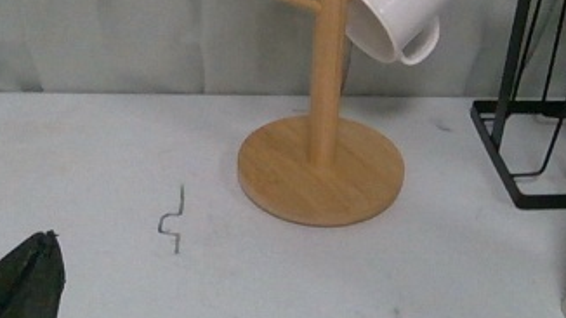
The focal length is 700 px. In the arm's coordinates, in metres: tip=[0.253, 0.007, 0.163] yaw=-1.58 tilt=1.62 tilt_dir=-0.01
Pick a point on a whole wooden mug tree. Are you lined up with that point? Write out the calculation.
Whole wooden mug tree: at (322, 14)
Spot straight below the gripper: below the image
Offset right in the image ~ 0.030 m
Offset up in the image ~ 0.344 m
Image right, in the arm's axes = (cos(yaw), sin(yaw)) = (cos(-1.58), sin(-1.58)) = (-0.009, -1.000)
Image up, in the arm's axes = (-sin(yaw), cos(yaw)) = (1.000, -0.009)
Move = offset right * image right + offset up * image up = 0.030 * (-0.009, -1.000) + 0.344 * (1.000, -0.009) = (0.344, -0.033) m
New position = tip + move = (0.253, 0.007) + (0.344, -0.033) = (0.597, -0.026) m
Length of the move = sqrt(0.344**2 + (-0.033)**2) = 0.346 m
Lined up (within 0.02 m)? 0.346 >= 0.02, so no
